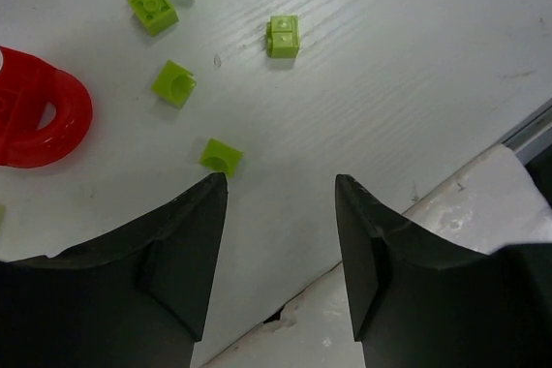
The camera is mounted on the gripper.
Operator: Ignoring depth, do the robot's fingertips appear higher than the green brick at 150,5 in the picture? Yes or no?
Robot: No
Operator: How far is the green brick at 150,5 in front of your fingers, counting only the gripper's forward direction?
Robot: 3.1 in
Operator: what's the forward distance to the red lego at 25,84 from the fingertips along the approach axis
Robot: 1.5 in
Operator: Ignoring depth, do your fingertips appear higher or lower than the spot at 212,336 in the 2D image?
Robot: Higher
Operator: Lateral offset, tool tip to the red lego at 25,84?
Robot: Left: 4.4 in
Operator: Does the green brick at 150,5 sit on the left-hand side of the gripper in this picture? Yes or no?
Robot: Yes
